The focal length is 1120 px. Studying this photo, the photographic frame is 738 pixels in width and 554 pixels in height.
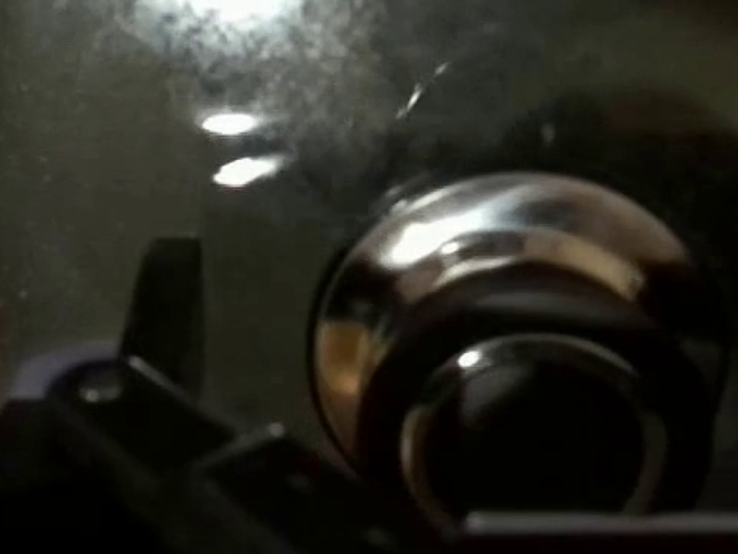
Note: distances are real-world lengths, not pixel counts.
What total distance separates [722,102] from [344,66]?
2.33 inches

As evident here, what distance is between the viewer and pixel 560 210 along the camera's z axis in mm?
167

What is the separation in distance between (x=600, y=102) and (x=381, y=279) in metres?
0.044

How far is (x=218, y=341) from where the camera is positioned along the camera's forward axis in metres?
0.188

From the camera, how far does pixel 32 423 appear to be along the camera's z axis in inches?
4.51

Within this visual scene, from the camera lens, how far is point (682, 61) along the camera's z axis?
17.2 centimetres

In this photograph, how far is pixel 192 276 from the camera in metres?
0.143

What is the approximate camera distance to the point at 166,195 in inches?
6.98

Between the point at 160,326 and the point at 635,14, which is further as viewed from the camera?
the point at 635,14

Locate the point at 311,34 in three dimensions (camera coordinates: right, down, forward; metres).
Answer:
(-0.009, -0.037, 0.166)

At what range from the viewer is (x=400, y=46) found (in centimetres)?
16.7

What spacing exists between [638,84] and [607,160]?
1.3 cm

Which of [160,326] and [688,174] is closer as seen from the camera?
[160,326]

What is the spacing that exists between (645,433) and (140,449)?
72 millimetres

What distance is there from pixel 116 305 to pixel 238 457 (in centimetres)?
9.2

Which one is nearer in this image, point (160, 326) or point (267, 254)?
point (160, 326)

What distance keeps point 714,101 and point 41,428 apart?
0.115 metres

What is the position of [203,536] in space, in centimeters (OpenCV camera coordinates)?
(-1.4, 2.1, 9.3)

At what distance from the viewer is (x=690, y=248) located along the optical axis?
0.583 feet

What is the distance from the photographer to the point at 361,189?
176 millimetres

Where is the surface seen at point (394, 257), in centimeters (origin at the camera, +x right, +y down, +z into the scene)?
(0.4, -0.3, 16.4)
